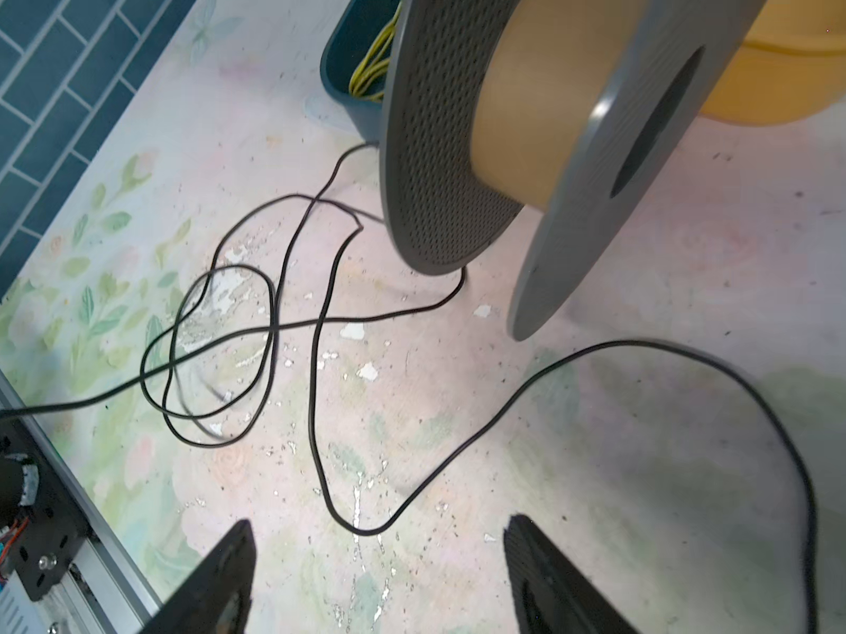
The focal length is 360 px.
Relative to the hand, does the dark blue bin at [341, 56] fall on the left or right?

Left

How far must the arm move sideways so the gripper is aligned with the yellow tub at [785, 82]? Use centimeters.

23.4 cm to the right

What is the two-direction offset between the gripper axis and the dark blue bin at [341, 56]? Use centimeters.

2.5 cm to the left, 14.6 cm up

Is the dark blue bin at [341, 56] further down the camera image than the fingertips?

No

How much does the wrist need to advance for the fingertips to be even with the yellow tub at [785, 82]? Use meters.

0.177 m

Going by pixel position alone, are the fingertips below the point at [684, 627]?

No

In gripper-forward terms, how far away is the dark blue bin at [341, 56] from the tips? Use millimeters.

300 mm

